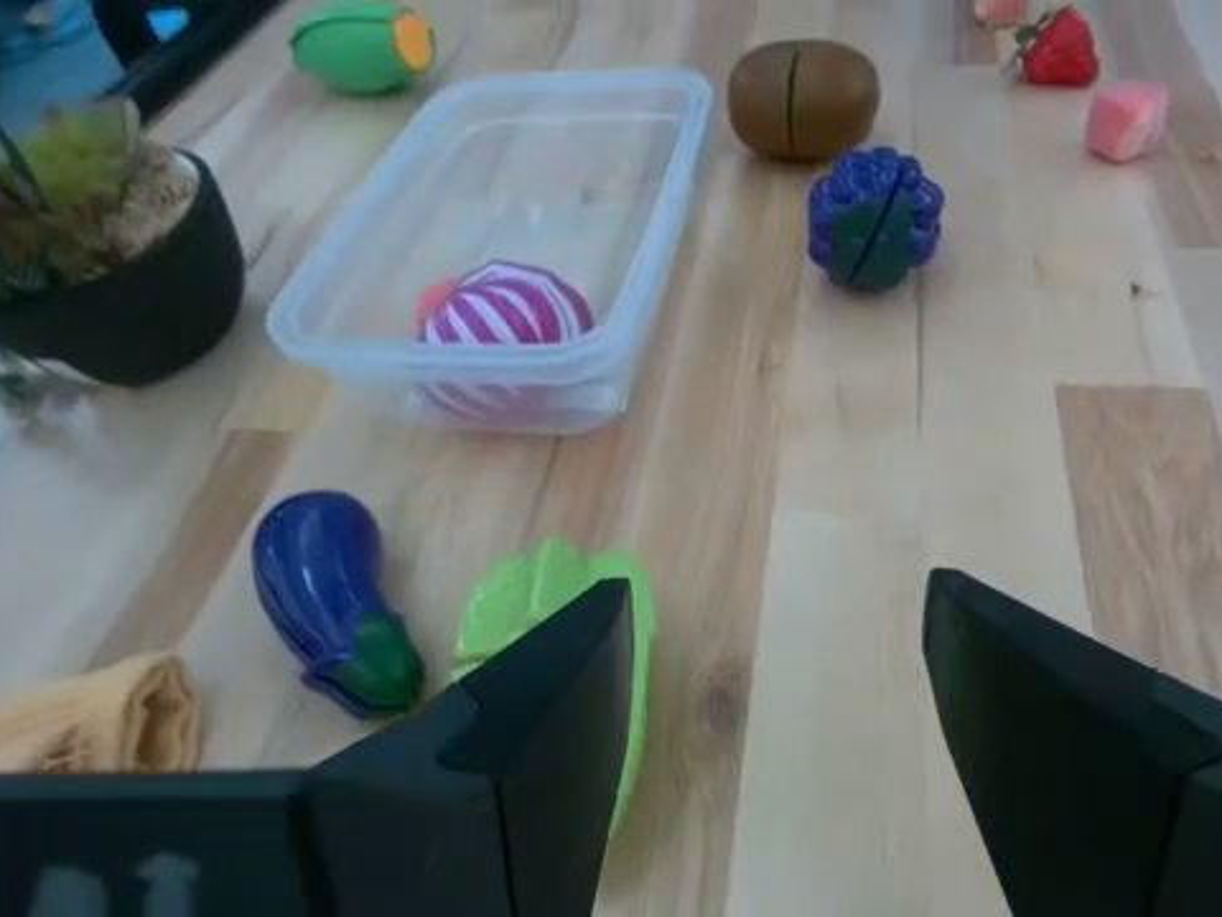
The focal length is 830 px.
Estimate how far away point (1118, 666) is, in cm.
7.6
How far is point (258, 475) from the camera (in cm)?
29.2
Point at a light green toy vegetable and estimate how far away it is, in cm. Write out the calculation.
Position in the image: (365, 47)
Edge pixels: (294, 48), (434, 48)
Size in the image = 434 - 294 = 140 px
Physical size ≈ 8.0 cm
Distance = focal length · physical size / size in the image = 830 · 8.0 / 140 = 47.4 cm
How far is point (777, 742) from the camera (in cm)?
20.9
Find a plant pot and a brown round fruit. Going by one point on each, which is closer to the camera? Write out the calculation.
Plant pot: at (133, 322), depth ≈ 30.1 cm
Brown round fruit: at (805, 92), depth ≈ 34.5 cm
Compare the depths: 30.1 < 34.5
Answer: plant pot
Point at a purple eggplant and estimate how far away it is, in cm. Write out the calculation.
Position in the image: (337, 622)
Edge pixels: (275, 628), (381, 593)
Size in the image = √((381 - 275)² + (628 - 593)²) = 112 px
Physical size ≈ 2.9 cm
Distance = focal length · physical size / size in the image = 830 · 2.9 / 112 = 21.5 cm
